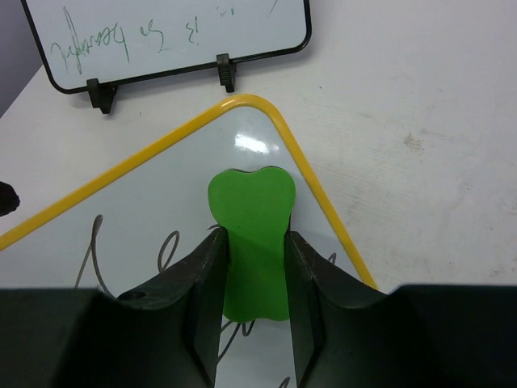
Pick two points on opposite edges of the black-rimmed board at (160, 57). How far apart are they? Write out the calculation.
Real size ~ 25.9 cm
Edge pixels: (40, 57), (272, 57)
Size in pixels = 272 - 40 = 232 px
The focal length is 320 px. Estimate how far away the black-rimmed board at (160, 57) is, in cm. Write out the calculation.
Depth = focal length * real size / size in pixels = 320 * 25.9 / 232 = 35.7 cm
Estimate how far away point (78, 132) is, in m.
0.370
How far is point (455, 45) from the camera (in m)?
0.319
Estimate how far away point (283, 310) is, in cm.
14.3
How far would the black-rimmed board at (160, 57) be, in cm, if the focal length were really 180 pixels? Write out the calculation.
Depth = focal length * real size / size in pixels = 180 * 25.9 / 232 = 20.1 cm
